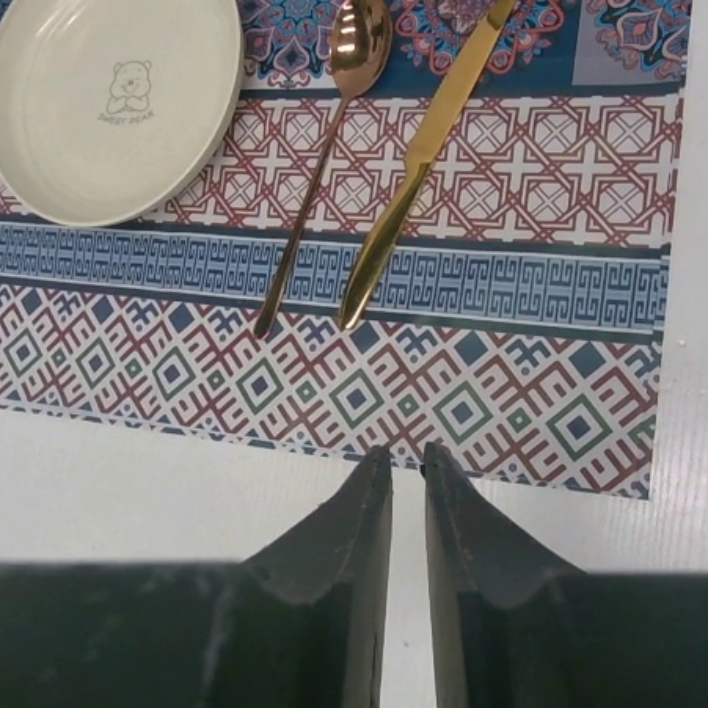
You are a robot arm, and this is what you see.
**Question:** Is my end effector aligned on the gold spoon inside 20 mm?
A) No
B) Yes
**Answer:** A) No

**Question:** The gold knife vs. the placemat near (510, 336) — which is nearer the gripper?
A) the gold knife
B) the placemat
**Answer:** B) the placemat

**Question:** Is the plate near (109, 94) on the left or right of the gripper as seen in the photo?
A) left
B) right
**Answer:** A) left

**Question:** need to line the fingers up with the spoon handle near (277, 291), which way, left or right?
A) right
B) left
**Answer:** B) left

**Question:** Moving forward 470 mm along where it's aimed, does the hand stay short of the spoon handle near (277, 291)?
A) Yes
B) No
**Answer:** B) No

**Question:** Range to the gold spoon?
A) 578 mm
B) 349 mm
**Answer:** B) 349 mm

